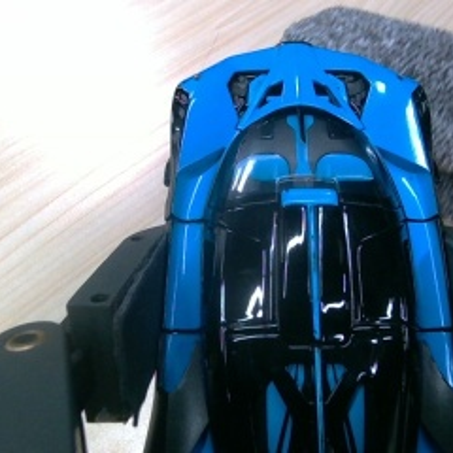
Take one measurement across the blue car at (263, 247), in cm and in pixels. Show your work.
Actual size: about 5.4 cm
Edges: (168, 247), (440, 247)
Size in pixels = 440 - 168 = 272 px
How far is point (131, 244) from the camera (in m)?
0.083
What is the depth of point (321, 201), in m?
0.074
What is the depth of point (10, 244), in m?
0.214
